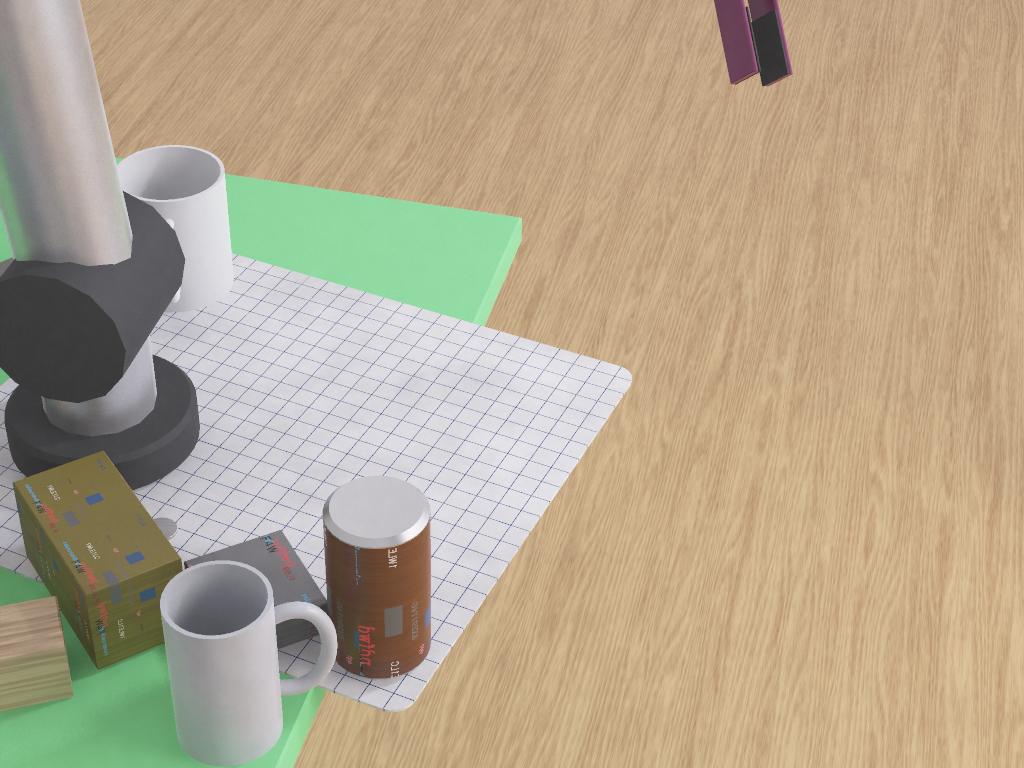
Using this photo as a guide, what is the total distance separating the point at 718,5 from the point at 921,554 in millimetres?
1517

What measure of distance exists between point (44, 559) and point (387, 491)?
0.810 ft

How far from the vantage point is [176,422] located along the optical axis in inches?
50.60

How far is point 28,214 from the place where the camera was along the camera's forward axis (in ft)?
3.811

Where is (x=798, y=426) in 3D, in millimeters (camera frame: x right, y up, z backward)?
(425, -63, -2637)

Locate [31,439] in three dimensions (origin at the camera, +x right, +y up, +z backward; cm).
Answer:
(-34.2, -4.0, -126.6)

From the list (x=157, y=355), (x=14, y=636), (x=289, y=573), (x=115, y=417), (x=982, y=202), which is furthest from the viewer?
(x=982, y=202)

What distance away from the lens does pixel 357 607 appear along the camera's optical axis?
3.597ft

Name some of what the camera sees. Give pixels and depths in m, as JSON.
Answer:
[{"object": "box", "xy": [97, 555], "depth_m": 1.125}]

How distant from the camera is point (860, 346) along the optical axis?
2.802 metres

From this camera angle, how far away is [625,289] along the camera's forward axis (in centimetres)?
291.2

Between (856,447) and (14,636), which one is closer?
(14,636)

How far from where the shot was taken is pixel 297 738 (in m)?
1.115

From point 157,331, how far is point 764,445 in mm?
1345

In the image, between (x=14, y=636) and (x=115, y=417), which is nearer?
(x=14, y=636)

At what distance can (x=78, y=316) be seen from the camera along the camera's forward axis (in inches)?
46.54

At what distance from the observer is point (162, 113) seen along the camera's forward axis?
131.44 inches

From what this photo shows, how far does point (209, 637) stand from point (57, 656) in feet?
0.451
